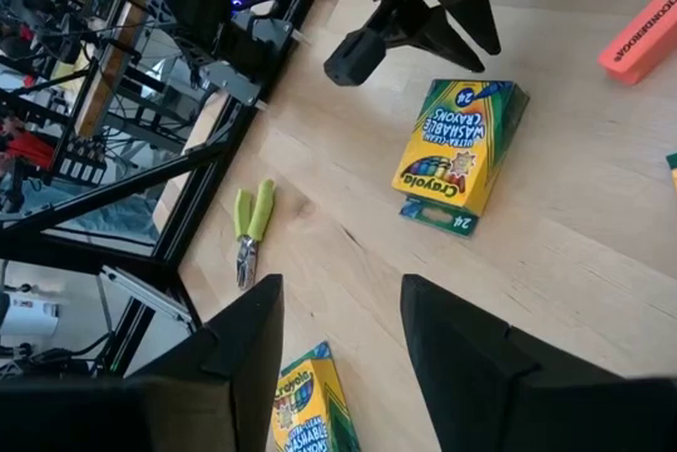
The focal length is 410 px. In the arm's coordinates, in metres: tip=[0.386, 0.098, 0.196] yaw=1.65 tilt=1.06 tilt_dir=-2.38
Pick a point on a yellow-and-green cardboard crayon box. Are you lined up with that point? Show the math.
Yellow-and-green cardboard crayon box: at (312, 422)
Spot straight below the gripper: (590, 345)
Gap right in the image ≈ -0.210 m
Gap up in the image ≈ -0.050 m
Image right, in the arm's axes = (cos(yaw), sin(yaw)) = (cos(1.65), sin(1.65)) = (-0.079, 0.997)
Image up, in the arm's axes = (-sin(yaw), cos(yaw)) = (-0.997, -0.079)
Move = gap right * image right + gap up * image up = -0.210 * (-0.079, 0.997) + (-0.050) * (-0.997, -0.079) = (0.066, -0.205) m
Goal = tip + move = (0.386, 0.098) + (0.066, -0.205) = (0.452, -0.107) m
Distance to move = sqrt(0.066^2 + (-0.205)^2) = 0.215 m
Lined up (within 0.02 m)? 0.215 >= 0.02, so no
